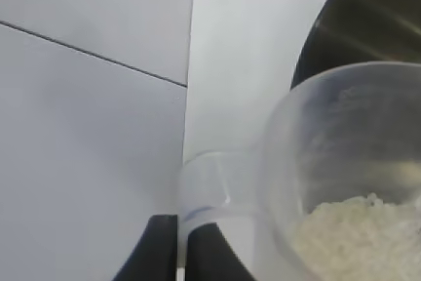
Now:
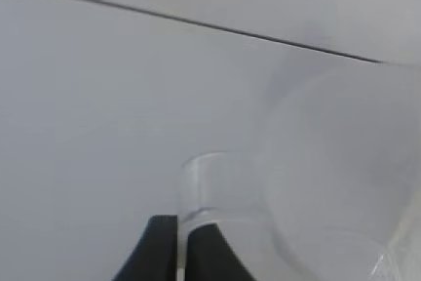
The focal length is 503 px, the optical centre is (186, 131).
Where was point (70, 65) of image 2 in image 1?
out of view
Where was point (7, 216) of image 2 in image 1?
out of view
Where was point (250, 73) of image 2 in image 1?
[23, 60]
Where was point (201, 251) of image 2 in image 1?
on the gripper
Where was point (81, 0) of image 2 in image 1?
out of view
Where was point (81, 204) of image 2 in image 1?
out of view
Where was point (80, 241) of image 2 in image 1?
out of view
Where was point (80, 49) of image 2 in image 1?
out of view
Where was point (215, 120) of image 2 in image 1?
out of view
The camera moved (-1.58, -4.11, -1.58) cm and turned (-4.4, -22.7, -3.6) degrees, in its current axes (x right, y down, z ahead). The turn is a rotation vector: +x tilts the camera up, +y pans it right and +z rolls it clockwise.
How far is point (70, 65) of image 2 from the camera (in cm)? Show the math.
In image 1: out of view, so can't triangulate
Estimated depth ≈ 36.3 cm
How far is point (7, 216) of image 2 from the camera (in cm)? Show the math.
In image 1: out of view, so can't triangulate
Estimated depth ≈ 31.0 cm
